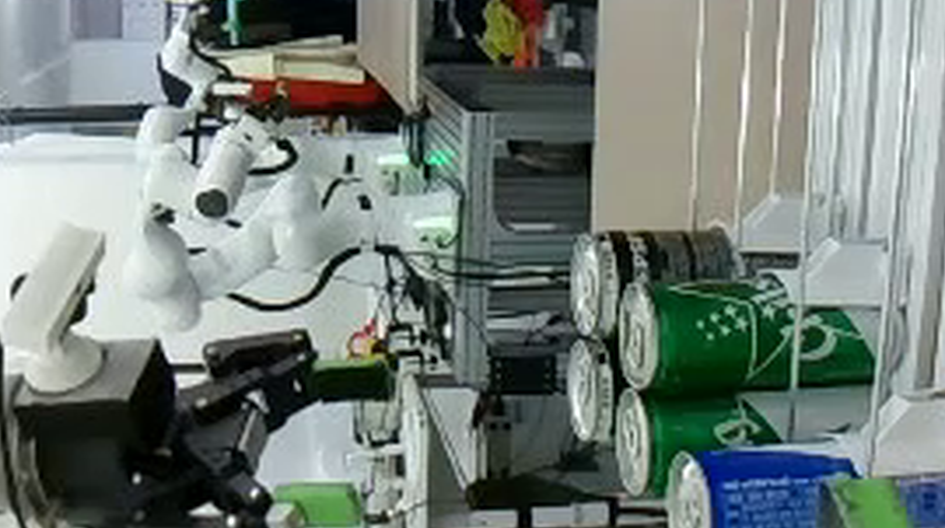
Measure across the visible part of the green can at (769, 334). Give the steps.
Actual span ~ 12.8 cm
Edge pixels: (620, 343), (875, 329)
Apparent span = sqrt((875 - 620)**2 + (343 - 329)**2) = 255 px
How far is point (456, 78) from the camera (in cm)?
291.0
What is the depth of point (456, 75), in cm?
296.1
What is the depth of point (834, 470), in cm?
52.0
